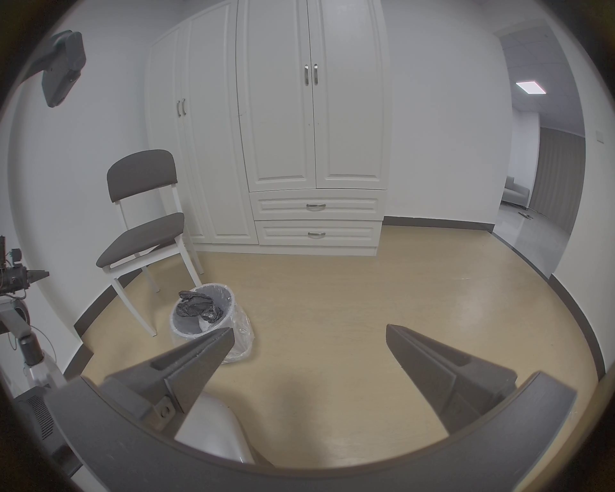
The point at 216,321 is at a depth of 48.3 centimetres.
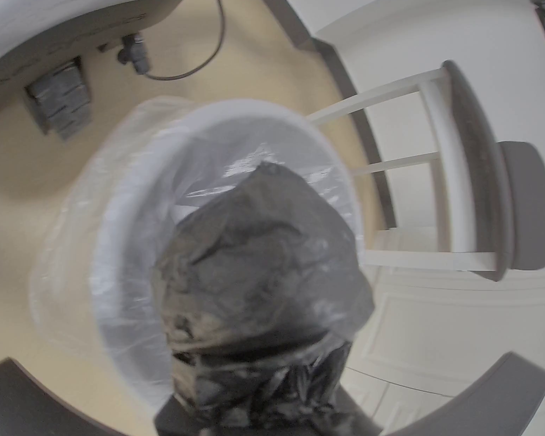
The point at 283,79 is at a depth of 52.2 centimetres.
